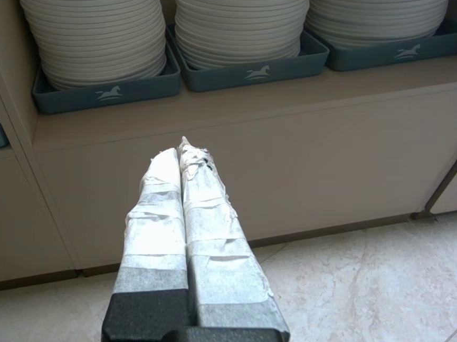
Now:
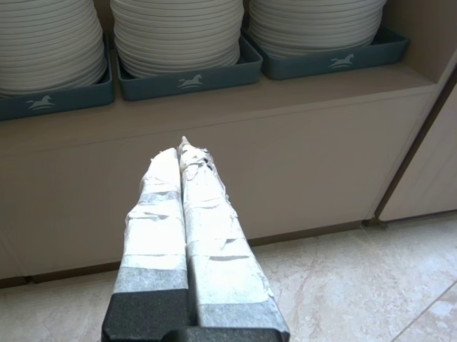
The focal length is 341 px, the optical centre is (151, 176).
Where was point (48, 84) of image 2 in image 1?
[117, 74]
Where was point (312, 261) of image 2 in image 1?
[362, 253]
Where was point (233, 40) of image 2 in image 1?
[299, 31]
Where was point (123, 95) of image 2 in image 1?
[188, 86]
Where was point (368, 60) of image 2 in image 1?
[432, 51]
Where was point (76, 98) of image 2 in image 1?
[144, 89]
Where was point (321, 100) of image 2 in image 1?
[389, 90]
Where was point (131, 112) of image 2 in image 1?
[199, 103]
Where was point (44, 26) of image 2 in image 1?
[119, 16]
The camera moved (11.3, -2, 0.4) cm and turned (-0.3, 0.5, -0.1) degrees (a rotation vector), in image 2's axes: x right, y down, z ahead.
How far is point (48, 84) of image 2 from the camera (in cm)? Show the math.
Match in image 1: (117, 74)
Lens distortion: small
With the camera's turn undone = (117, 74) rotated by (0.3, -0.5, 0.1) degrees = (114, 72)
Disparity in x = 114 - 48 = 66 px
Pixels from centre = 114 - 151 = -37 px
Depth = (focal length × move right - pixels from centre × move ahead) / disparity = (341 × 11.3 - (-37) × 0.4) / 66 = (3853.3 - (-14.8)) / 66 = 3868.1 / 66 = 58.6 cm
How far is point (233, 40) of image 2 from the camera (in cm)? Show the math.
Match in image 1: (299, 31)
Lens distortion: small
With the camera's turn undone = (299, 31) rotated by (0.3, -0.5, 0.1) degrees = (296, 30)
Disparity in x = 296 - 233 = 63 px
Pixels from centre = 296 - 151 = 145 px
Depth = (focal length × move right - pixels from centre × move ahead) / disparity = (341 × 11.3 - 145 × 0.4) / 63 = (3853.3 - 58) / 63 = 3795.3 / 63 = 60.2 cm
